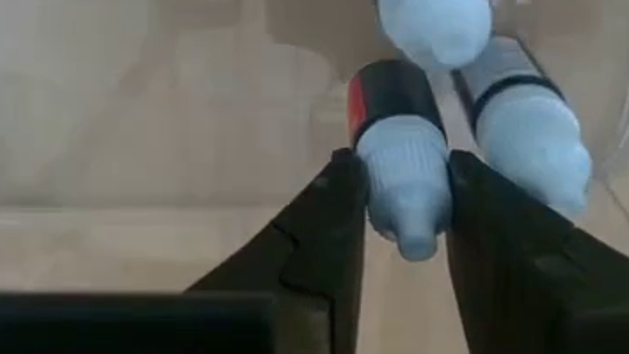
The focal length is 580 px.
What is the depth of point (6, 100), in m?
0.133
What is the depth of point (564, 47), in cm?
12.5
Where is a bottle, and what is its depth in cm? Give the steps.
Pixel: (521, 116)
Edge pixels: (489, 164), (566, 102)
Apparent size = sqrt((566 - 489)**2 + (164 - 102)**2) = 99 px
Physical size ~ 1.8 cm
Depth = focal length * physical size / apparent size = 580 * 1.8 / 99 = 10.5 cm
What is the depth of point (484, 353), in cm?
8.5
